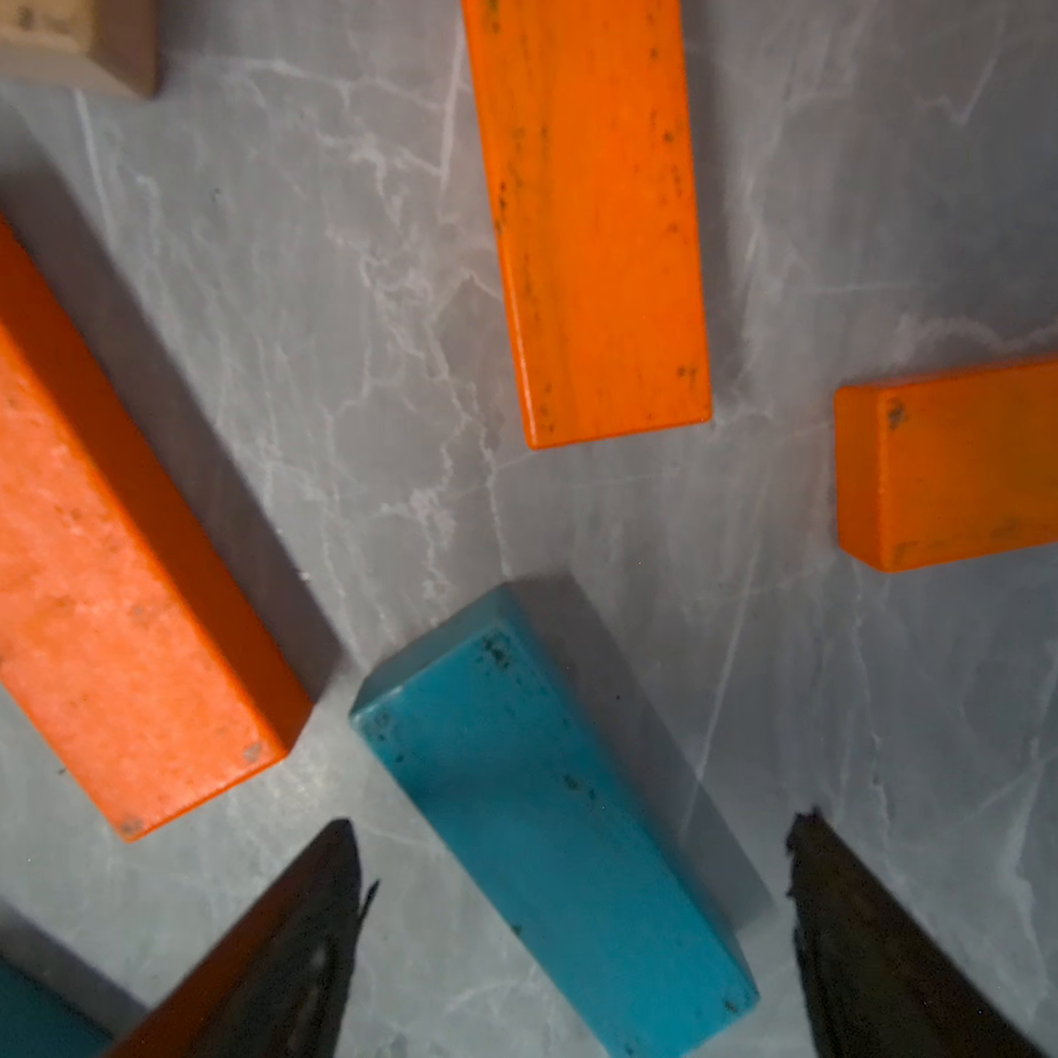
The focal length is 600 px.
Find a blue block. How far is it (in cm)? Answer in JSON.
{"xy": [468, 715], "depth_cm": 9.6}
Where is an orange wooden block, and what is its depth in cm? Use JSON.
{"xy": [1007, 455], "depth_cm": 9.8}
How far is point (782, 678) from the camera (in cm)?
11.7
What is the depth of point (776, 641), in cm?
11.6
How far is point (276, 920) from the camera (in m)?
0.07
